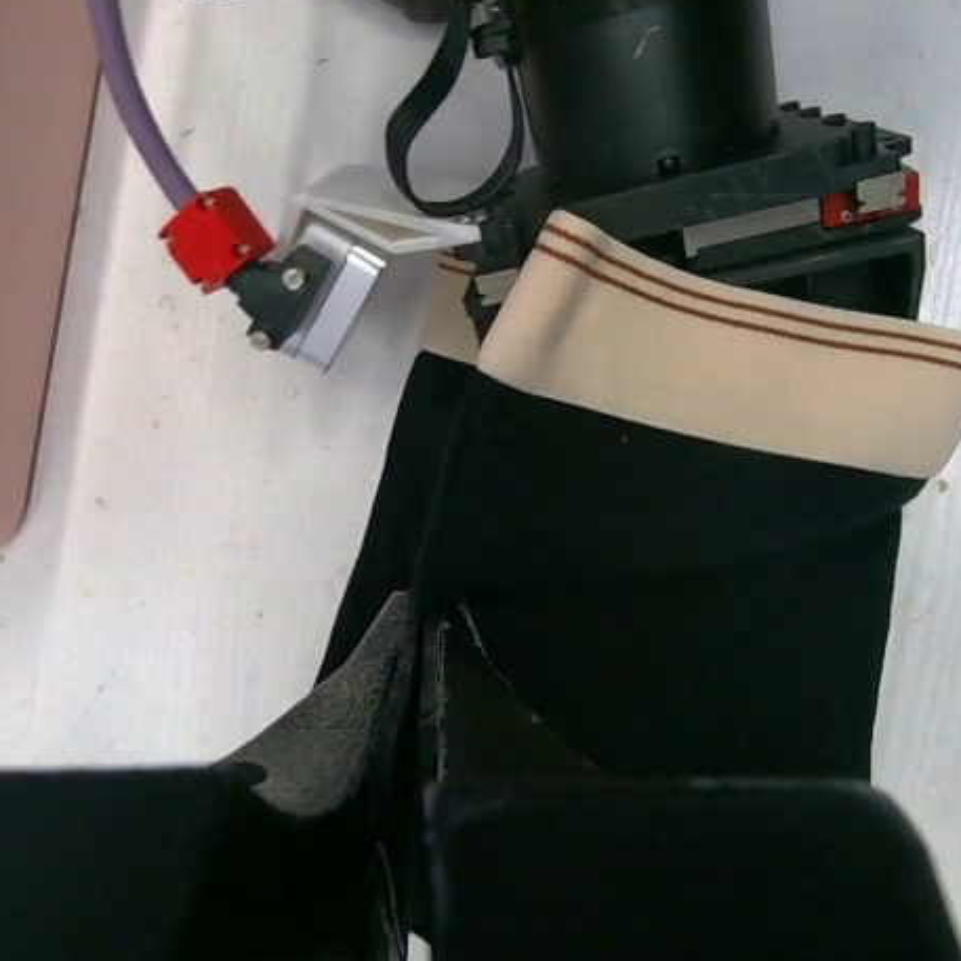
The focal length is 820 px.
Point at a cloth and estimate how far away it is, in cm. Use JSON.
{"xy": [655, 484], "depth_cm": 17.0}
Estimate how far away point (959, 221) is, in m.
0.235
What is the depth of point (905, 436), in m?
0.178
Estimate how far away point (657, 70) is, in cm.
16.3
